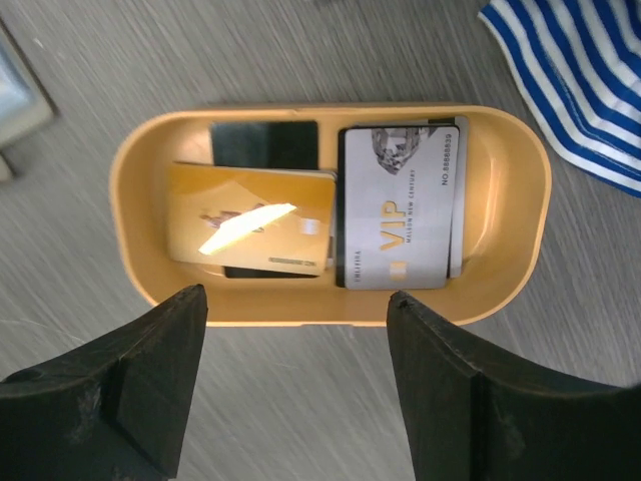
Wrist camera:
- Please check if the fingers are aligned to the gold card at (247,214) within 21mm. Reply YES or NO.
- NO
- Please check if the fingers are aligned to the tray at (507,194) within 49mm. Reply YES or NO.
- NO
- Please check if the fingers are aligned to the silver VIP card at (398,159) within 30mm. Reply YES or NO.
- NO
- How far ahead along the tool axis is the gold card at (247,214) from the TCP? Tell me briefly.
- About 75mm along the axis.
- What's the depth to the silver VIP card at (398,159)? Tell me briefly.
- Somewhere near 212mm.
